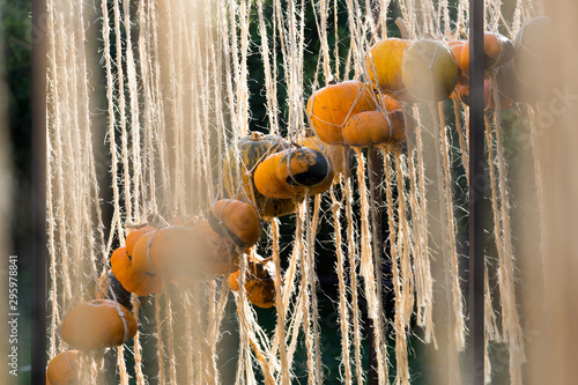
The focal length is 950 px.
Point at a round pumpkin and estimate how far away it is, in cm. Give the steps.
Position in the image: (246, 172)
Edge pixels: (245, 137), (269, 219)
Size in the image = √((269 − 245)² + (219 − 137)²) = 85 px
Real size ≈ 18.0 cm
Depth = focal length × real size / size in the image = 950 × 18.0 / 85 = 201.2 cm
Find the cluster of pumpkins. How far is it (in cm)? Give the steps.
Position in the image: (282, 180)
Edge pixels: (46, 371), (542, 17)
Size in the image = √((542 − 46)² + (371 − 17)²) = 609 px
Real size ≈ 117.8 cm
Depth = focal length × real size / size in the image = 950 × 117.8 / 609 = 183.8 cm
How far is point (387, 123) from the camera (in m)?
1.857
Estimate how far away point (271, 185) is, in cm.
190.4
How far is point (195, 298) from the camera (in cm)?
179.8
